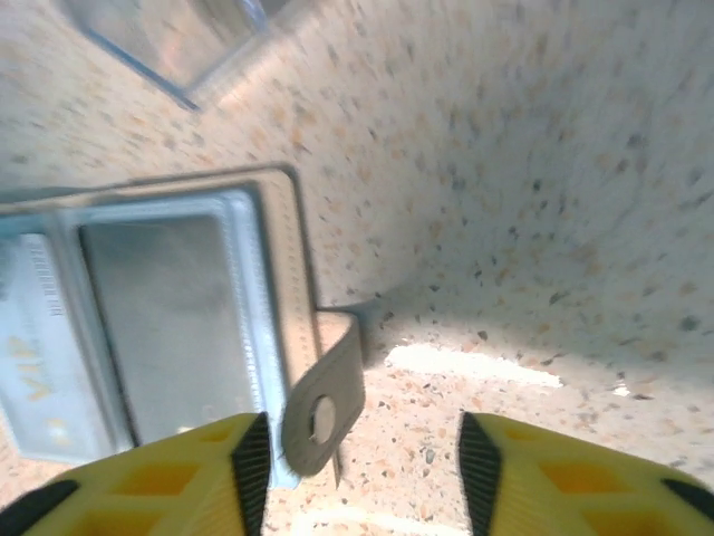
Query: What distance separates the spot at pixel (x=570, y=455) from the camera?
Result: 7.0 cm
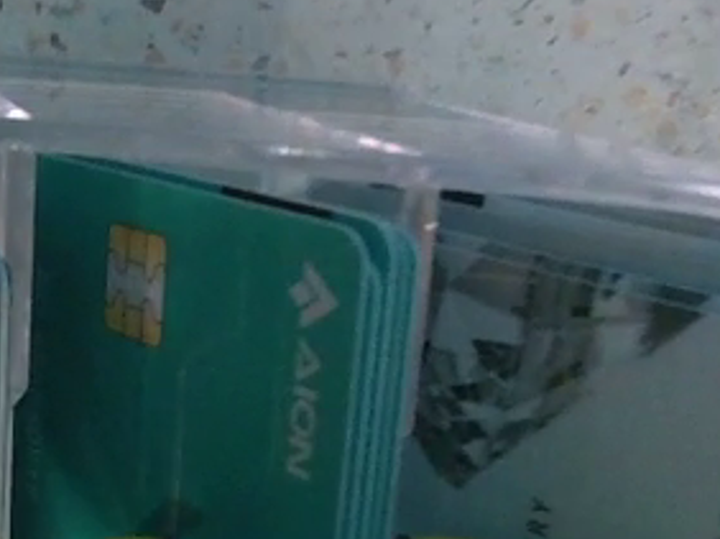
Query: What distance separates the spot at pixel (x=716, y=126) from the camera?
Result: 14.6 cm
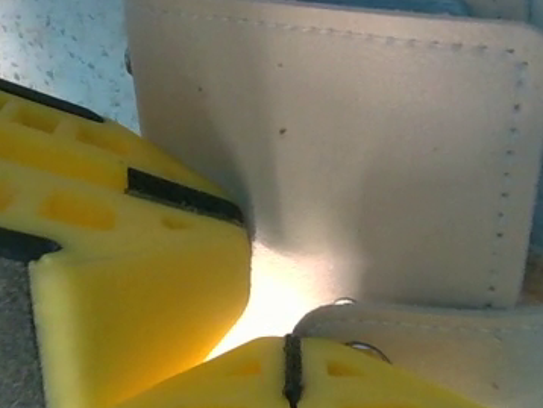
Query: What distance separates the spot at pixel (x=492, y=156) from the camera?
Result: 7.4 cm
